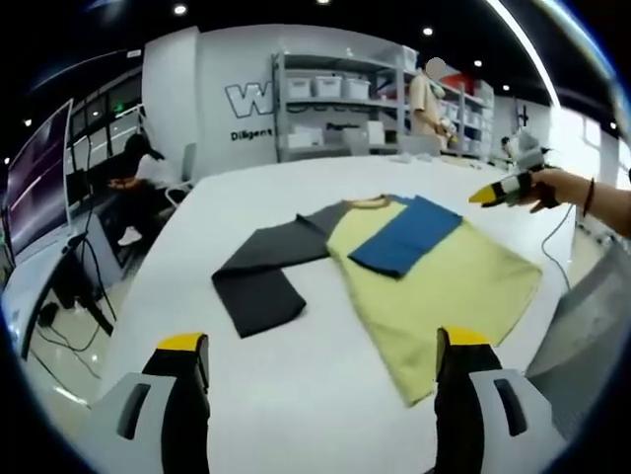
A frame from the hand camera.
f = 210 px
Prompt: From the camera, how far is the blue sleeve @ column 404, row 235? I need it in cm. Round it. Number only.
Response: 36

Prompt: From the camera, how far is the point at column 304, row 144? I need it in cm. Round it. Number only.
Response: 212

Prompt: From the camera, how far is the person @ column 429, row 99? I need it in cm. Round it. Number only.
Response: 129

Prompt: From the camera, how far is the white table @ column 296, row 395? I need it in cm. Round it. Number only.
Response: 14

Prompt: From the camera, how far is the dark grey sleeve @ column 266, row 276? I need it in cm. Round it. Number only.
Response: 28

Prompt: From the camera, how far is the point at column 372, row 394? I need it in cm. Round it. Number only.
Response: 14

